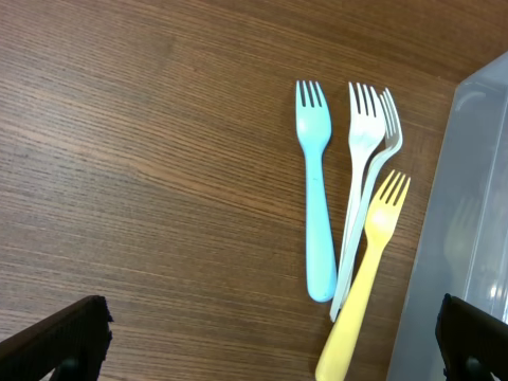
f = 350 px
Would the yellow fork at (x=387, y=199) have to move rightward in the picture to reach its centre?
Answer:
no
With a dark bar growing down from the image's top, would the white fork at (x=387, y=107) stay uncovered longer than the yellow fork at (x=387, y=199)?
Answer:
no
